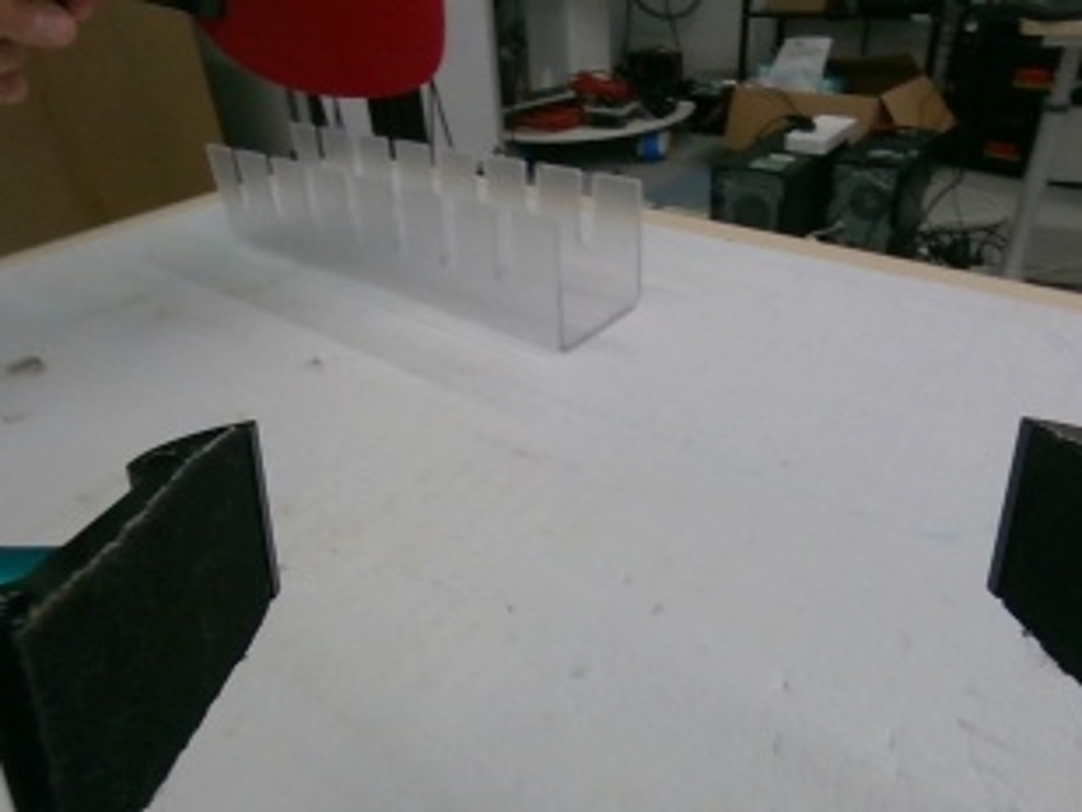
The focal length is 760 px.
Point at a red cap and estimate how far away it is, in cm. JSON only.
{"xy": [334, 47], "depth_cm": 35.8}
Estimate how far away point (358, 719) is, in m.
0.20
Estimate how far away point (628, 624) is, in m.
0.23
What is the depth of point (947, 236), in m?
1.97
